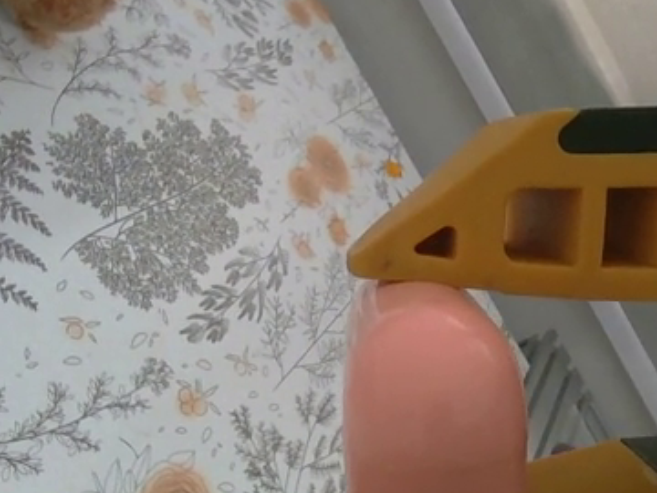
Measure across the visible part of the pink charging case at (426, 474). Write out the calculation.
Physical size ≈ 2.0 cm
Edges: (347, 474), (524, 474)
Size in pixels = 524 - 347 = 177 px
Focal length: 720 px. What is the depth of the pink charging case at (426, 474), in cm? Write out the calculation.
Distance from the camera = focal length * physical size / size in pixels = 720 * 2.0 / 177 = 8.1 cm
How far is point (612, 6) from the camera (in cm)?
64.7
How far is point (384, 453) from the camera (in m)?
0.076
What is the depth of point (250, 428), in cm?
38.0
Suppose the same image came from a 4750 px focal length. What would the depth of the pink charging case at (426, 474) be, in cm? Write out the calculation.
Distance from the camera = focal length * physical size / size in pixels = 4750 * 2.0 / 177 = 53.7 cm
